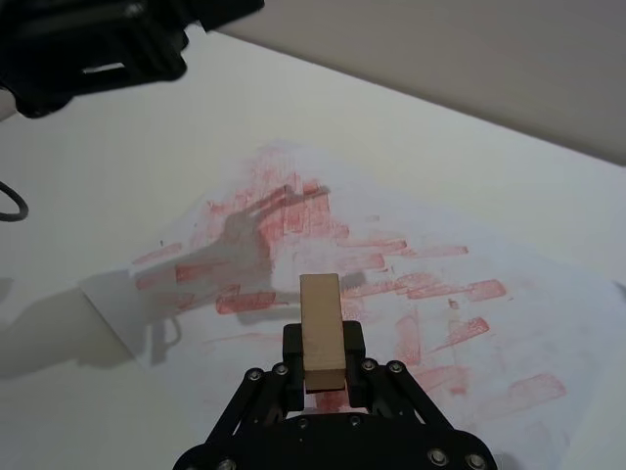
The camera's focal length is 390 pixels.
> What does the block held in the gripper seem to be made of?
Light-coloured wood
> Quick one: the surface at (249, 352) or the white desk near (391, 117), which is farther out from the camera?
My answer is the white desk near (391, 117).
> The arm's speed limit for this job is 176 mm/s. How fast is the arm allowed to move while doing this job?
The arm may move at up to 176 mm/s.
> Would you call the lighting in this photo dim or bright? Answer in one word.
Dim
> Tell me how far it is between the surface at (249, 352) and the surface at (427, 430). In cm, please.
Best guess: 15.0cm.
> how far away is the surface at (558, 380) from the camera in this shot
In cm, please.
About 18.5cm from the camera.
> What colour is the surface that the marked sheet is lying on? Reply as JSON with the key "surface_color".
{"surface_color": "white"}
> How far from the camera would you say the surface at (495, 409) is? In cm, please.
Roughly 18.5cm.
